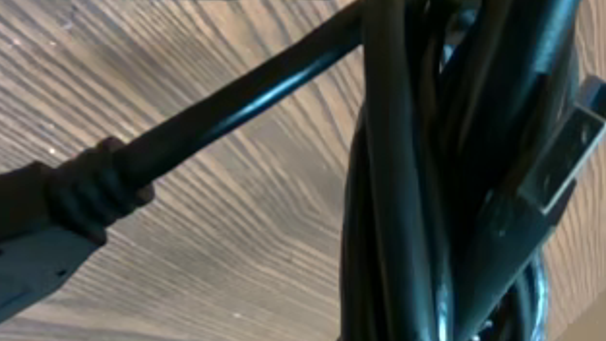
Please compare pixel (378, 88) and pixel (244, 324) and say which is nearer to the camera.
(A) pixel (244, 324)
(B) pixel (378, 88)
(B) pixel (378, 88)

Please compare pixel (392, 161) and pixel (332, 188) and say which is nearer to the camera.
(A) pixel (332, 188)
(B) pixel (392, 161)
(B) pixel (392, 161)

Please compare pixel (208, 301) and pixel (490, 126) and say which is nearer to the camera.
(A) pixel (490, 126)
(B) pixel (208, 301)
(A) pixel (490, 126)

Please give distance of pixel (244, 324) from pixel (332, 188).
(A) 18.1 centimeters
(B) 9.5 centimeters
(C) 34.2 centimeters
(B) 9.5 centimeters

